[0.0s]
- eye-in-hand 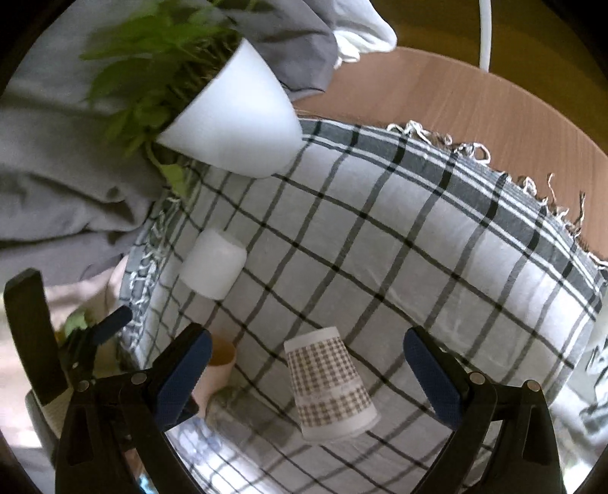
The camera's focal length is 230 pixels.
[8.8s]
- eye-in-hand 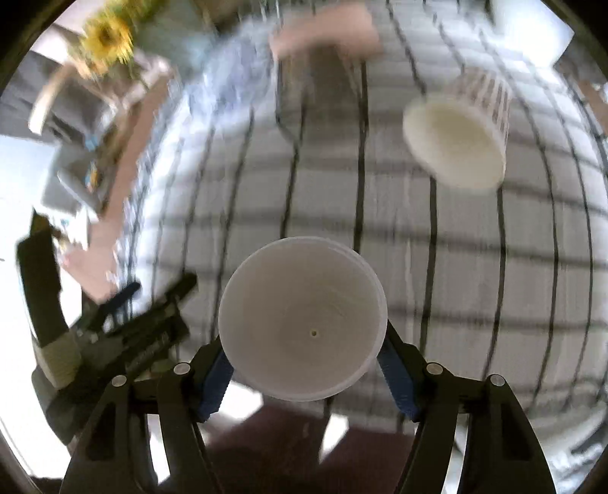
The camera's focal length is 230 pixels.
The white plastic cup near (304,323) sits 96 millimetres from the camera.
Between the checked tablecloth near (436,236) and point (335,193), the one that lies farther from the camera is point (335,193).
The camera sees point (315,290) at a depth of 94 millimetres.
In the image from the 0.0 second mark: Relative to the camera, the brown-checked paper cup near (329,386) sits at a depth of 165 millimetres.
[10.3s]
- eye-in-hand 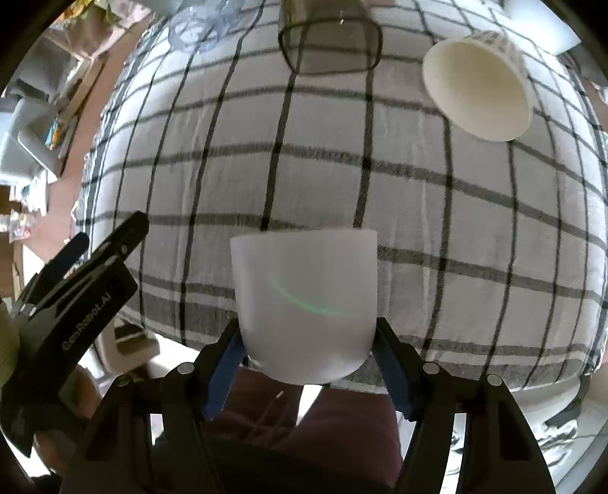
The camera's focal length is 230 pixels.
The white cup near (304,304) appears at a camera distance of 85 millimetres.
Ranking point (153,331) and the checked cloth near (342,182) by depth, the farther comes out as point (153,331).
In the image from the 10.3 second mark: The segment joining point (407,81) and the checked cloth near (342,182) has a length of 102 millimetres.
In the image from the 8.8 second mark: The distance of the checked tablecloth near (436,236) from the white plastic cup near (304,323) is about 116 millimetres.
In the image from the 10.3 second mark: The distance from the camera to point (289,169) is 146 millimetres.
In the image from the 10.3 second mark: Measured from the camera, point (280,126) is 146 millimetres away.
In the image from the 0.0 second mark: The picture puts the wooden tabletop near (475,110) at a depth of 185 millimetres.
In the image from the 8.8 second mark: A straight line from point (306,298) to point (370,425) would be 138 millimetres long.
